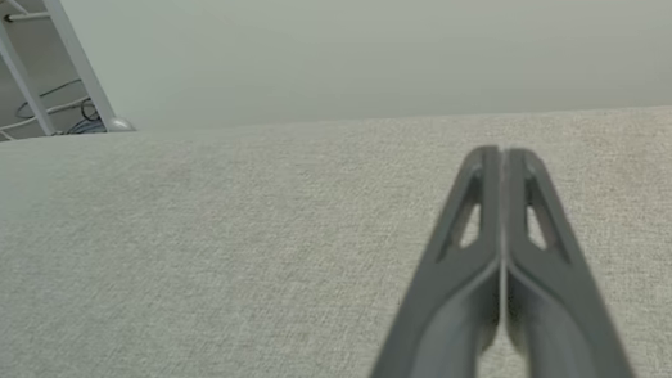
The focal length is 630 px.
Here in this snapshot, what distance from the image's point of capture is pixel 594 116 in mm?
420

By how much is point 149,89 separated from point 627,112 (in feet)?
2.17

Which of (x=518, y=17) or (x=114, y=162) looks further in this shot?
(x=518, y=17)

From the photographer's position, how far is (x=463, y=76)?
68.7 cm

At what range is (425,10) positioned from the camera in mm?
656

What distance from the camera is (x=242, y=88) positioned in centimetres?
82.9

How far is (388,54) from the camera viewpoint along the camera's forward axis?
709 millimetres

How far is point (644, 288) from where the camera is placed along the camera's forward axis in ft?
0.88

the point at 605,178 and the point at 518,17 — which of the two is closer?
the point at 605,178

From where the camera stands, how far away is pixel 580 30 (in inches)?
23.49

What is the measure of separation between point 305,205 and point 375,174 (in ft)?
0.16

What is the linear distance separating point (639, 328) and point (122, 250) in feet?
0.97

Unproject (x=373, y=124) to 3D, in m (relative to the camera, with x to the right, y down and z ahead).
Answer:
(0.028, -0.050, 0.491)

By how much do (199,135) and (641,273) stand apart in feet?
1.25

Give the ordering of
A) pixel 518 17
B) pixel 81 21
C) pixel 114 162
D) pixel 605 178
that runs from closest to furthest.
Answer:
pixel 605 178 → pixel 114 162 → pixel 518 17 → pixel 81 21

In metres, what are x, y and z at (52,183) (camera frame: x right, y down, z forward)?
(-0.206, -0.007, 0.525)

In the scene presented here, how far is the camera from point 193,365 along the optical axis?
0.32 metres

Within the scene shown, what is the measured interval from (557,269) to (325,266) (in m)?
0.27

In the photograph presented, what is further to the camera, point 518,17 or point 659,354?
point 518,17

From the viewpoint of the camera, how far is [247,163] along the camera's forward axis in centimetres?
47.5

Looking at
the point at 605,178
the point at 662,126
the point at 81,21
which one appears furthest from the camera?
the point at 81,21

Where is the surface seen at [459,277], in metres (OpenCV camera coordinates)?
(0.015, 0.011, 0.079)

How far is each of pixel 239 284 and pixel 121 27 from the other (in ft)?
1.96
